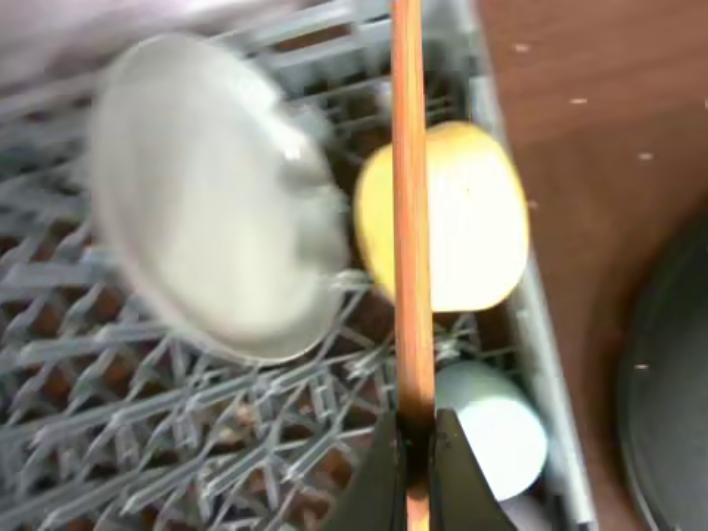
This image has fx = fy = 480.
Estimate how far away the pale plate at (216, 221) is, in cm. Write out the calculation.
True span ≈ 17.5 cm
Edge pixels: (116, 59), (313, 344)
Span in the image = √((313 − 116)² + (344 − 59)²) = 346 px
Depth = focal length × true span / span in the image = 480 × 17.5 / 346 = 24.3 cm
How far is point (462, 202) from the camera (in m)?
0.249
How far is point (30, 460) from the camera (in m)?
0.379
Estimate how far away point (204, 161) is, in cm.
26.0
